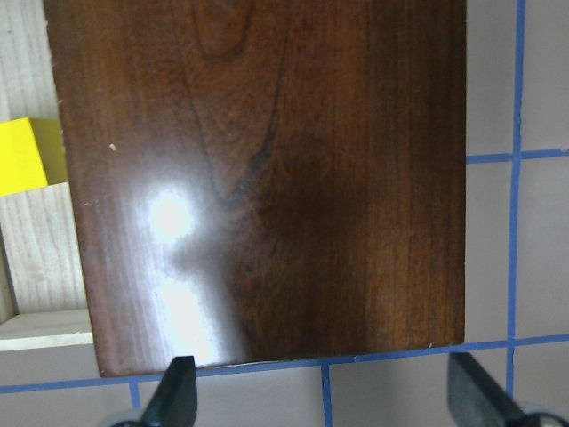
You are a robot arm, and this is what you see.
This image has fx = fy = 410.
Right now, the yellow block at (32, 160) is 26 centimetres from the gripper tips.
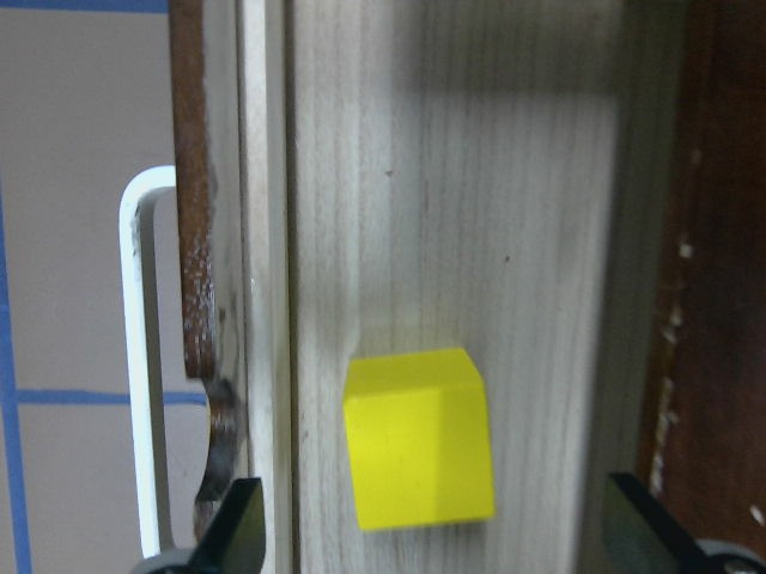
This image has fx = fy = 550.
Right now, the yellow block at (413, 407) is 3 centimetres from the gripper tips.
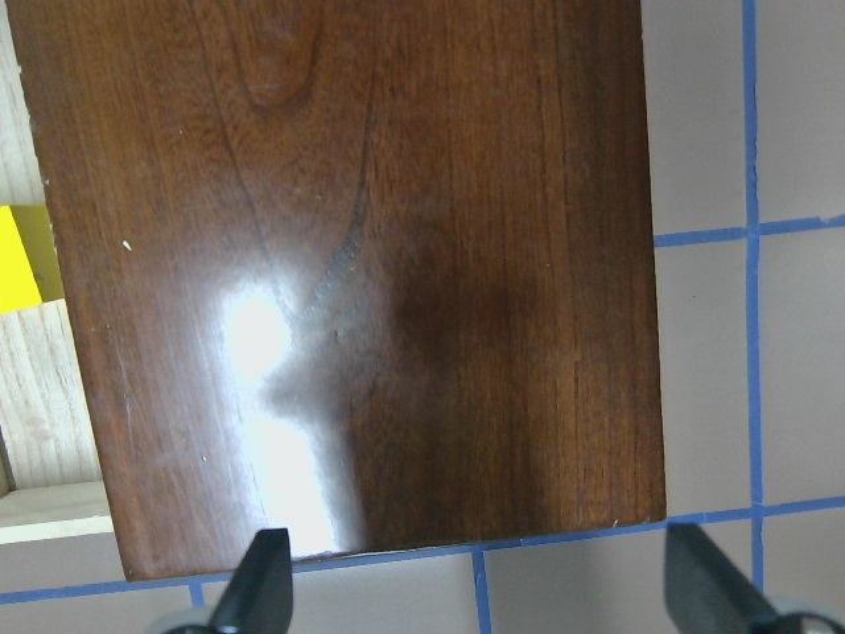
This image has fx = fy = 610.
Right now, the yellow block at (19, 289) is 27 centimetres from the gripper tips.
